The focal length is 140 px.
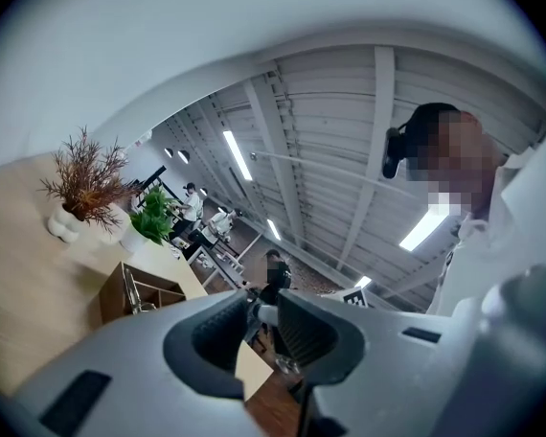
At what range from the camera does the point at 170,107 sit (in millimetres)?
884

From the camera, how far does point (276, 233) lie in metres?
4.853

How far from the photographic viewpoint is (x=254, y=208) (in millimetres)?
4867

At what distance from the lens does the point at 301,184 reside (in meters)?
3.148

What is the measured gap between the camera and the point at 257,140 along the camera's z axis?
2914 mm

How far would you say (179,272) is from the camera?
0.699 meters

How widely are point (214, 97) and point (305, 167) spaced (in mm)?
2597

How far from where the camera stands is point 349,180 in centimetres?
224.3

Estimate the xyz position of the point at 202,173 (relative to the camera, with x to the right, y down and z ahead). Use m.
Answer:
(-2.648, -1.694, 5.006)

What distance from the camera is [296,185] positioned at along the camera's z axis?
3281mm

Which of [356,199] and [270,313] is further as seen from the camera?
[356,199]

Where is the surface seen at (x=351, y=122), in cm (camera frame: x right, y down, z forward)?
(99.4, -121.4, 152.2)

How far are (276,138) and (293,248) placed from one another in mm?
3647

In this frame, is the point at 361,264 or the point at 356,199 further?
the point at 361,264

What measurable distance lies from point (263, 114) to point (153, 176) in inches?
137.55

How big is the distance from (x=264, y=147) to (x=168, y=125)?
3.758 m
